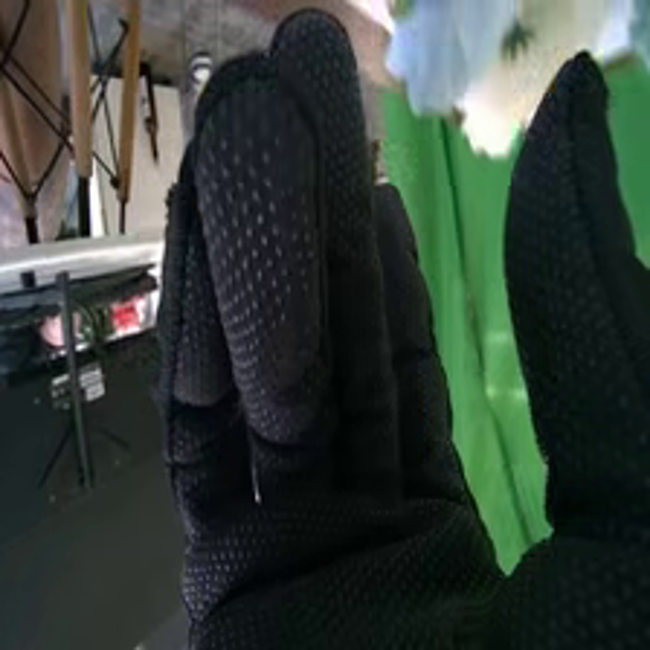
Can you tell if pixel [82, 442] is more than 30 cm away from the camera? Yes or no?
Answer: Yes
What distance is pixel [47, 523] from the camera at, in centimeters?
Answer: About 57.0 cm.
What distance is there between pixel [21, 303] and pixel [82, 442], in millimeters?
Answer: Around 166 mm.
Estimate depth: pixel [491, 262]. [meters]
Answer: Depth: 1.183 m.
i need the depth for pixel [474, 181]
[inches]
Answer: 47.2 in, roughly.
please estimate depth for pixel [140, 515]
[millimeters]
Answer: I'd estimate 680 mm.
